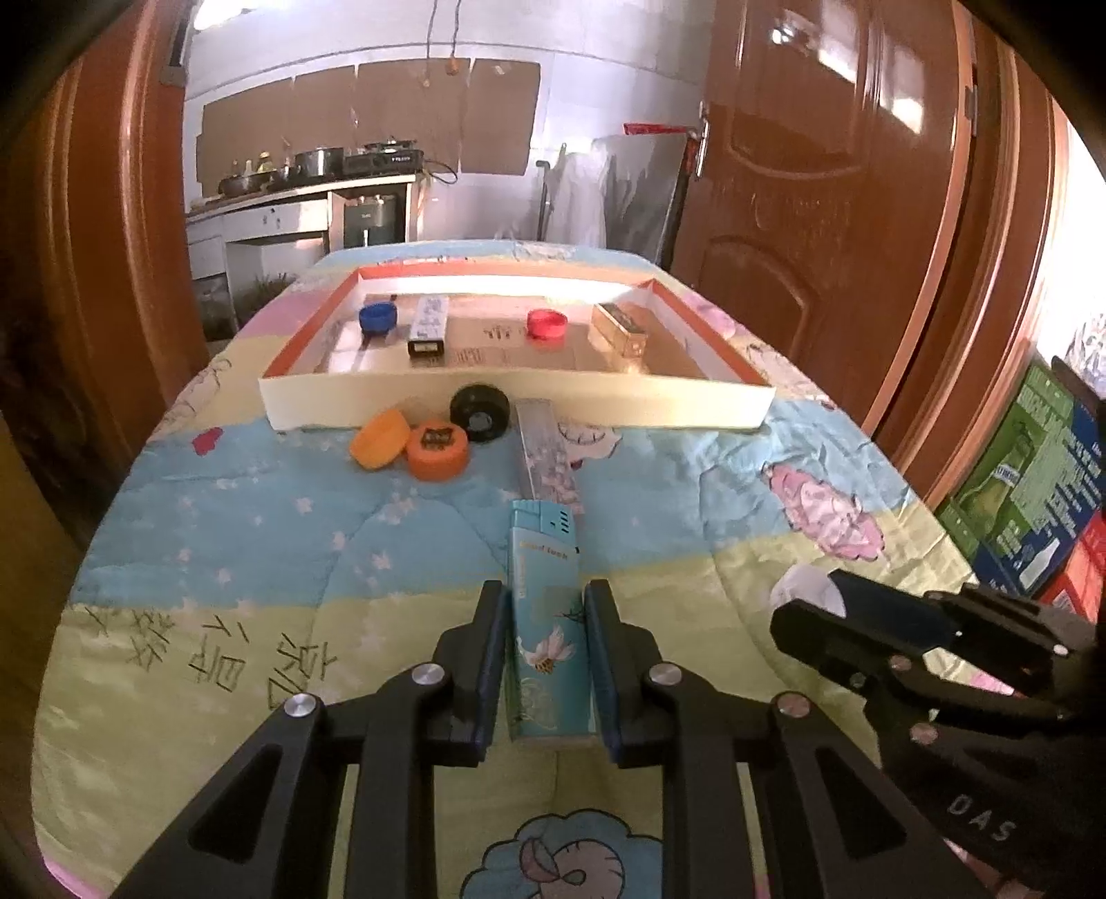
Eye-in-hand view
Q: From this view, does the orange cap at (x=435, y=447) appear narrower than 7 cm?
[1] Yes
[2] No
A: 1
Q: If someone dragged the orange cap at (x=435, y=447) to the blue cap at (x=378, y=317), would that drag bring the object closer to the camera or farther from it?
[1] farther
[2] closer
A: 1
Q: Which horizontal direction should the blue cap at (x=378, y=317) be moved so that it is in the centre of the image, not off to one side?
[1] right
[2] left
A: 1
